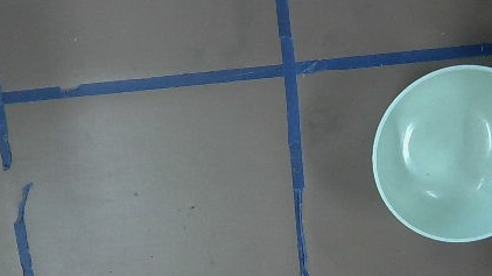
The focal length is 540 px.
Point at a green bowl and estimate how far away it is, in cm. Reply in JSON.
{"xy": [464, 143], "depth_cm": 45.7}
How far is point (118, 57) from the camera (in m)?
0.448
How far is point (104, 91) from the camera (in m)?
0.453
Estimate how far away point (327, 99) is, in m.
0.455
